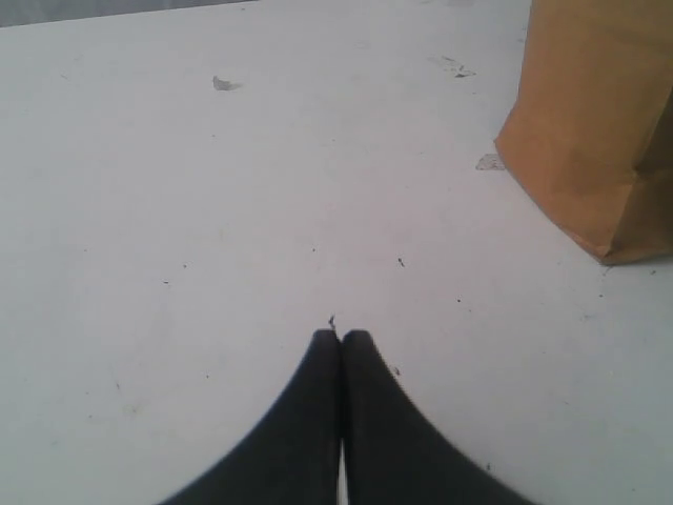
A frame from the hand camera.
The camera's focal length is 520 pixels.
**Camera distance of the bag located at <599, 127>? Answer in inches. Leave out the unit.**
11.0

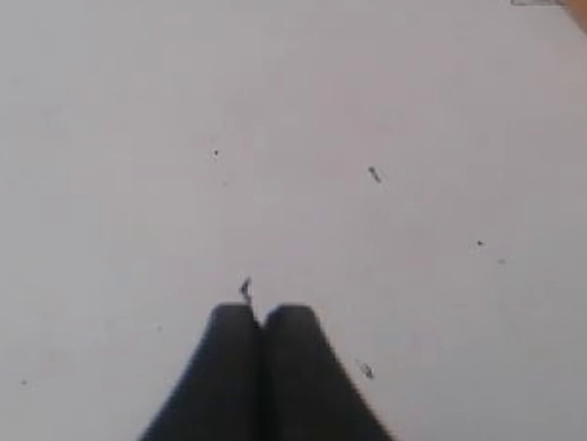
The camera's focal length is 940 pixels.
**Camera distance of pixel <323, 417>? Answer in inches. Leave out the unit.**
3.6

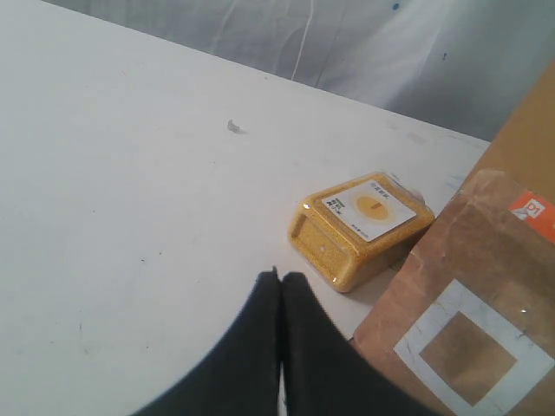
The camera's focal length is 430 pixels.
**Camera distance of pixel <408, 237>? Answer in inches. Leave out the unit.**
15.8

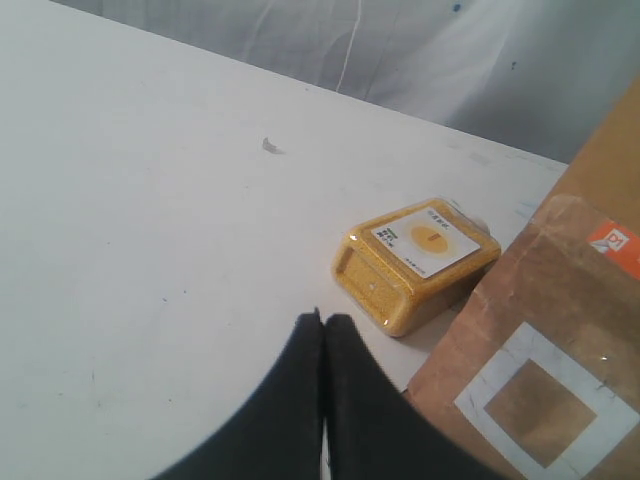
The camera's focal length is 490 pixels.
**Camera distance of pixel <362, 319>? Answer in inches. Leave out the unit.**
15.1

